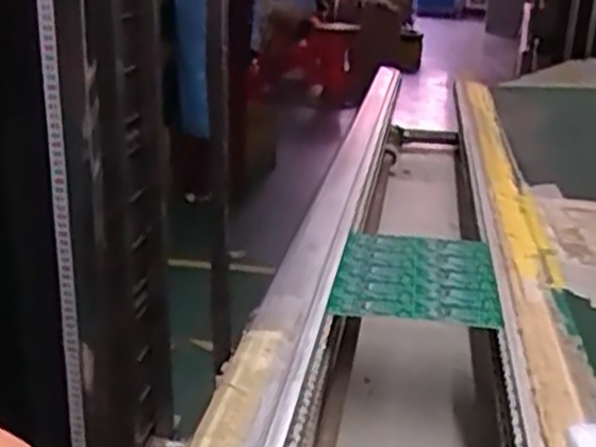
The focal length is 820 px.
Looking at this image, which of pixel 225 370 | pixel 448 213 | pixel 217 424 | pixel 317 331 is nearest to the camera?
pixel 217 424

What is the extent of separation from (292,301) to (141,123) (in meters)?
0.766

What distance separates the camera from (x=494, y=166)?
1.124 meters

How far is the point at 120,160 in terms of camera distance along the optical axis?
3.635ft

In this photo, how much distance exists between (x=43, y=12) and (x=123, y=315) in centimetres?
43.4

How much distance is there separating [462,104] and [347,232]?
3.246 feet

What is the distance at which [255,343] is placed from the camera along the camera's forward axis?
538 millimetres

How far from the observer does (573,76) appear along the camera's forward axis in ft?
5.674

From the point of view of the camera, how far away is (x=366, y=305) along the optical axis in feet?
2.077

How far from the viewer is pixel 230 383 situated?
481 millimetres

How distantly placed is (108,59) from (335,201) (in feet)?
1.266

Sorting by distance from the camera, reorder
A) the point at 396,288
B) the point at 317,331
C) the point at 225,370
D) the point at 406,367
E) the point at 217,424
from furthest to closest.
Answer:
1. the point at 406,367
2. the point at 396,288
3. the point at 317,331
4. the point at 225,370
5. the point at 217,424

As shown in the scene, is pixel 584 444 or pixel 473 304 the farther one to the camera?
pixel 473 304

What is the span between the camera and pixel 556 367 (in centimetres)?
50.7

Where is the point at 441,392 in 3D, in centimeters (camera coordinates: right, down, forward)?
(12.4, 14.6, 71.4)

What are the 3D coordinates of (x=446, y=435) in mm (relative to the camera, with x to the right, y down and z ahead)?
(121, 172, 668)

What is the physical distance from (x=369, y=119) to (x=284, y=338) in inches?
46.38

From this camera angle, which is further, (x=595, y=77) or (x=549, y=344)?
(x=595, y=77)

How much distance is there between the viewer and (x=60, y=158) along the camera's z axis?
3.067 ft

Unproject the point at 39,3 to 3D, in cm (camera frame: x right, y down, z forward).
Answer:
(-28.2, -24.0, 90.1)

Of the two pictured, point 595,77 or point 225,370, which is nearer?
point 225,370

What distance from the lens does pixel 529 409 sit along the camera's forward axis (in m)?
0.468

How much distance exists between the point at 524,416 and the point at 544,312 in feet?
0.488
